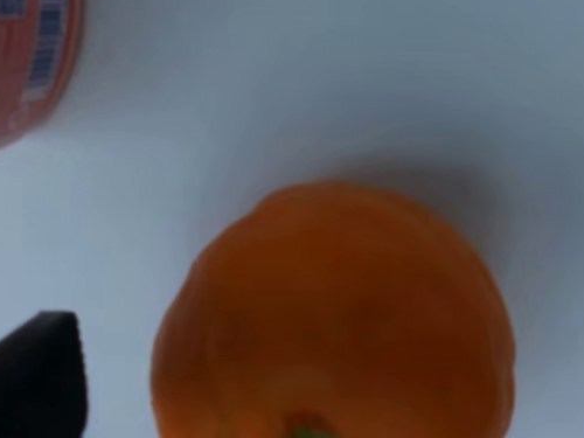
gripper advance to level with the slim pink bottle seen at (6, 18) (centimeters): 3.2
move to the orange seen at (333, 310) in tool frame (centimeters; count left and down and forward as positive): (0.2, -0.4, 0.4)
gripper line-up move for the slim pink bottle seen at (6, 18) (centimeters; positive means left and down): (6.2, -4.9)
